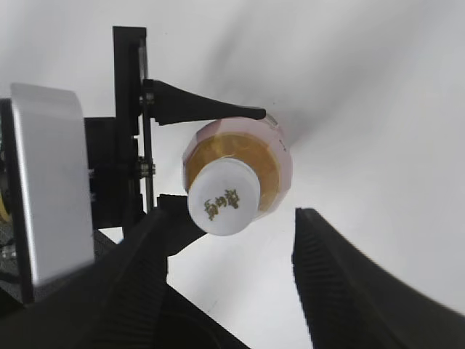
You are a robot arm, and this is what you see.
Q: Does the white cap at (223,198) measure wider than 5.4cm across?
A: Nope.
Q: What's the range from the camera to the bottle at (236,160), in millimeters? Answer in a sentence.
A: Measured from the camera, the bottle at (236,160) is 171mm away.
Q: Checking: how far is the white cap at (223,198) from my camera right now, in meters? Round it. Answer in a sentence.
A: In this image, the depth of the white cap at (223,198) is roughly 0.16m.
